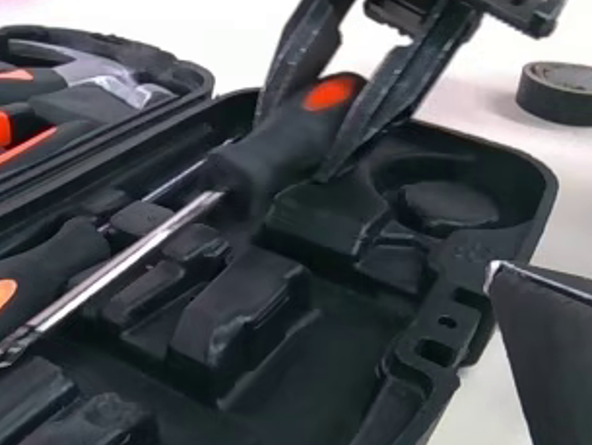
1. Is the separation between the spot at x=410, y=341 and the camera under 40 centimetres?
Yes
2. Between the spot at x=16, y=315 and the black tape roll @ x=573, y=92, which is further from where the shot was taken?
black tape roll @ x=573, y=92
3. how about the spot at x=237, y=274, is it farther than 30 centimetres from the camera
No
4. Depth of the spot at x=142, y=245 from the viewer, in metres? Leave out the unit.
0.225
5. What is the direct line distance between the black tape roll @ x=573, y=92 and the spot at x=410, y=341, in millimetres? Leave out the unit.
255
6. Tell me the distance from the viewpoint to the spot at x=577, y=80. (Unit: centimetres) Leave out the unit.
42.2
